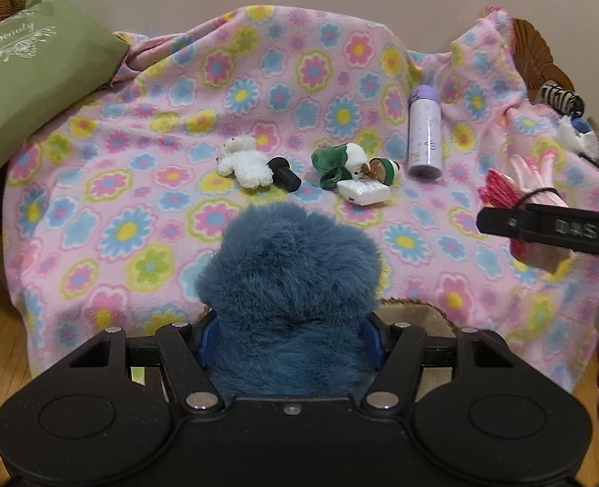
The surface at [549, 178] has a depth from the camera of 0.154 metres.
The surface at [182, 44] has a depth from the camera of 0.461 metres.
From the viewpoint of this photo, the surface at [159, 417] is 0.051 metres away.
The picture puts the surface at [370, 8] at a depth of 0.455 metres.
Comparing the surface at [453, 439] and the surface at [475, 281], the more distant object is the surface at [475, 281].
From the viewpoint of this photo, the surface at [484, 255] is 0.357 metres away.
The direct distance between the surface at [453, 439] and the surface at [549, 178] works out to 0.199 metres.
